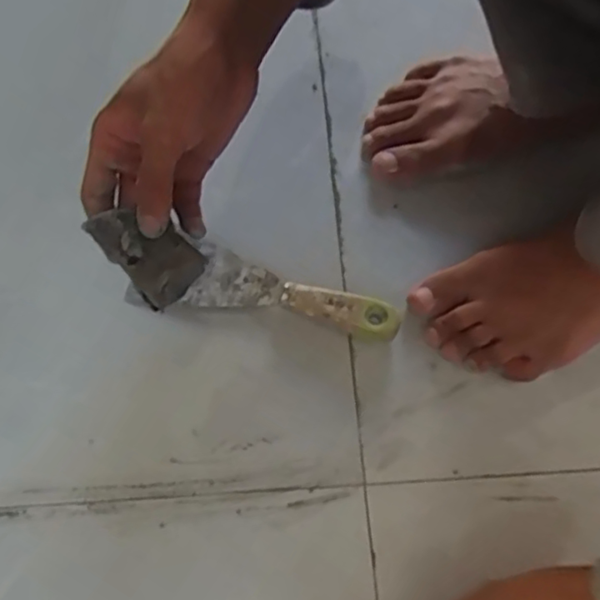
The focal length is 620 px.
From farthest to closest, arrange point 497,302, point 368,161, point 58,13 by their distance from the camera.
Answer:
point 58,13
point 368,161
point 497,302

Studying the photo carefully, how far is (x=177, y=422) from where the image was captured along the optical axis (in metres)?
0.440

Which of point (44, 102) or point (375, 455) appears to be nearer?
point (375, 455)

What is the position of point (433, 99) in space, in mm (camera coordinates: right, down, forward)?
(104, -155, 524)

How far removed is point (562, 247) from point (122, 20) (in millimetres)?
454

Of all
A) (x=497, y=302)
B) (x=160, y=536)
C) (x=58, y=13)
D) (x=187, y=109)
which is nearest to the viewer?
(x=187, y=109)

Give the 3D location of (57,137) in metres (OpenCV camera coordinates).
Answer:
(-0.216, -0.142, 0.559)

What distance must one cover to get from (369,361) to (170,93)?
9.10 inches

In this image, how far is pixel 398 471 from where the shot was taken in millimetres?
442

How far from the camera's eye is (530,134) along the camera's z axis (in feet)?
1.620

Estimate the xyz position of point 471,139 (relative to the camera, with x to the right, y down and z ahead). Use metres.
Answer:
(0.129, -0.119, 0.506)

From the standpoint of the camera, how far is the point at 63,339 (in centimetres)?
46.1

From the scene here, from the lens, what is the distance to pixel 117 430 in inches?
17.14

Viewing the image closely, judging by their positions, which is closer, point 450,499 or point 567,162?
point 450,499

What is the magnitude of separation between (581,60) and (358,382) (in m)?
0.255

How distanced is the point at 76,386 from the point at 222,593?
0.184 m

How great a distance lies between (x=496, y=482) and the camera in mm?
446

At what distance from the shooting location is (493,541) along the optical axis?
1.416 feet

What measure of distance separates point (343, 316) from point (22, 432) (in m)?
0.249

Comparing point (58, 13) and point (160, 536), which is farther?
point (58, 13)

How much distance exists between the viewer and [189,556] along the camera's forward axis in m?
0.407

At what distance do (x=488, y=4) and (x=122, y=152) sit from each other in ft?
0.749

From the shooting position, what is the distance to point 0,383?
0.439m
